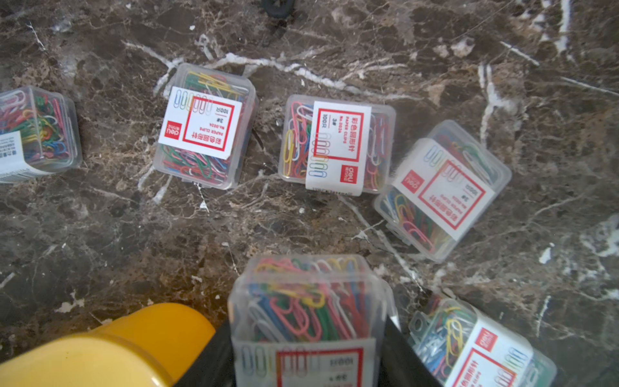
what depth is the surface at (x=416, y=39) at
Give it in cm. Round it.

16 cm

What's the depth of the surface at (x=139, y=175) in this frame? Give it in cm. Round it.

17 cm

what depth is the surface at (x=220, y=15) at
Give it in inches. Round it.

7 in

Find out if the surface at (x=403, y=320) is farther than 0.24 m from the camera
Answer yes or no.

No

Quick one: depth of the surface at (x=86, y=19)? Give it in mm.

171 mm

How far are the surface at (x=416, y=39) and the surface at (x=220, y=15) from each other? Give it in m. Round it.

0.15 m

